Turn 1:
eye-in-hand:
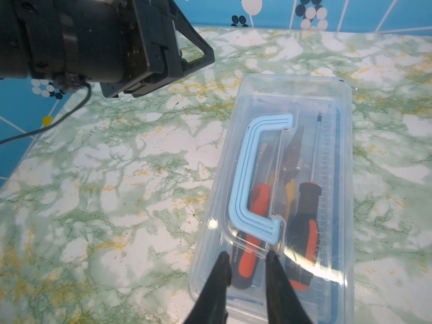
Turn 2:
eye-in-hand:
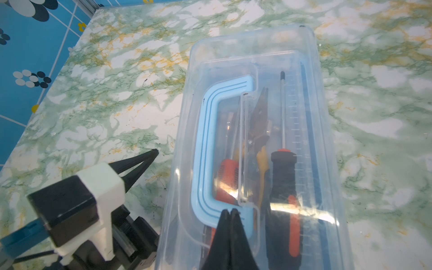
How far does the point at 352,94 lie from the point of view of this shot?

Around 24.9 cm.

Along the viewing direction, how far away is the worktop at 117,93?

Around 36.5 cm.

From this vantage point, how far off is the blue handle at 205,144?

Around 15.4 cm.

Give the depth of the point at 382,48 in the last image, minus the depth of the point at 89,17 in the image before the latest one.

11.6 cm.

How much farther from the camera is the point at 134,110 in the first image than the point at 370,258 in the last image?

28.1 cm.

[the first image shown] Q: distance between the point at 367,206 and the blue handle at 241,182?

Around 22.9 cm.

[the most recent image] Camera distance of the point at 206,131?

Around 15.7 cm.

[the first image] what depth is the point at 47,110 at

Around 58.7 cm.

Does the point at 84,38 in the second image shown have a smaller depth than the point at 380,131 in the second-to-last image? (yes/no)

No.

